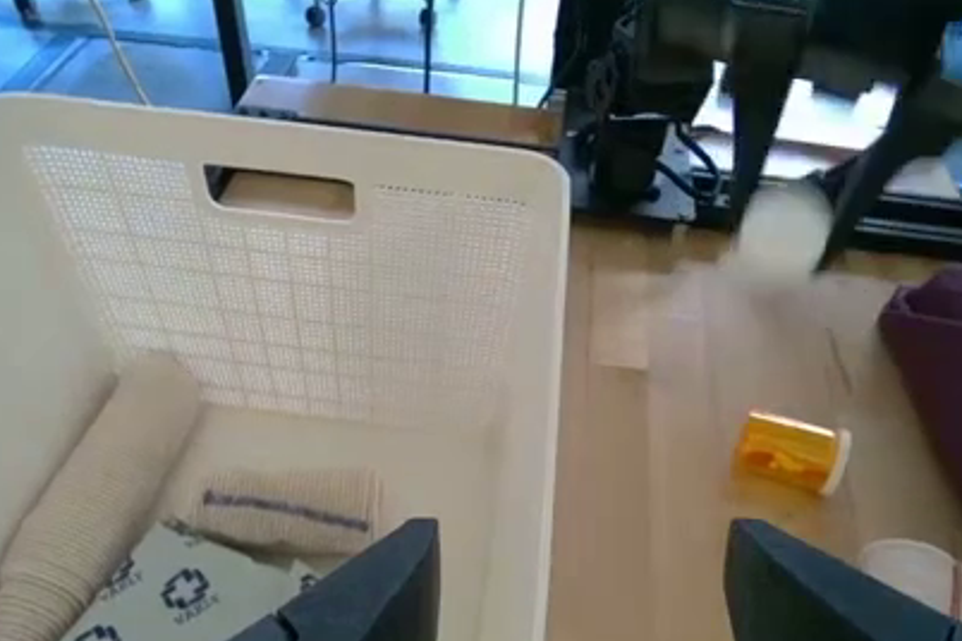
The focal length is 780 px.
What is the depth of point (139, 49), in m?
2.81
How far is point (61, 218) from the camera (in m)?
0.45
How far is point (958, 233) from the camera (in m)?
0.73
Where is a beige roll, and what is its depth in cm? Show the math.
Position in the image: (89, 517)
Opposite edges: (48, 483), (135, 541)
Apparent span = √((135 − 48)² + (541 − 483)²) = 105 px
True span ≈ 6.2 cm
Depth = focal length × true span ÷ apparent span = 780 × 6.2 ÷ 105 = 46.1 cm
